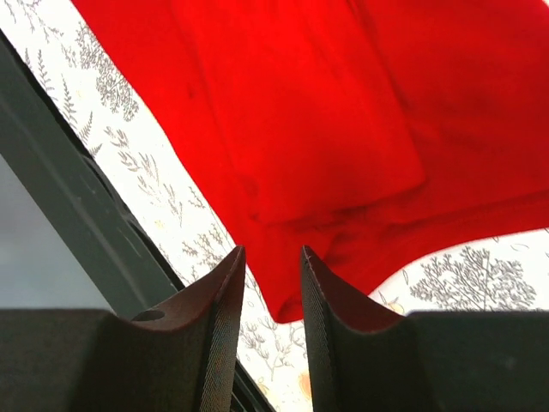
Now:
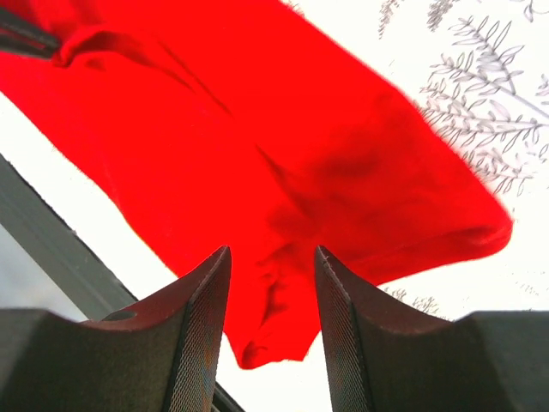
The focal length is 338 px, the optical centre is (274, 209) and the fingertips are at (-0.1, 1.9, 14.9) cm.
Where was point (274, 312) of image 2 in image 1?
[331, 265]
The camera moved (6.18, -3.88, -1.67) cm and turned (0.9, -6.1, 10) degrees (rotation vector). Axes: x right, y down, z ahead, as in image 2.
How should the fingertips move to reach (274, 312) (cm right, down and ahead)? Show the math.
Match in image 1: (331, 265)
Lens distortion: small
Without the rotation = (331, 265) rotated by (-0.9, 6.1, -10) degrees = (379, 258)
Disparity in x = 379 - 274 = 105 px
Pixels from centre = 379 - 274 = 105 px
Depth = (focal length · move right - pixels from centre · move ahead) / disparity = (338 · 6.18 - 105 · (-1.67)) / 105 = (2088.84 - (-175.35)) / 105 = 2264.19 / 105 = 21.6 cm
Right of the camera = (x - centre x) · depth / focal length = (274 - 274) · 21.6 / 338 = 0.0 cm
Down from the camera = (y - centre y) · depth / focal length = (312 - 209) · 21.6 / 338 = 6.6 cm
Offset = (right, down, depth) - fingertips = (0.0, 6.6, 21.6) - (-0.1, 1.9, 14.9) = (0.1, 4.7, 6.7) cm
Between the fingers? no
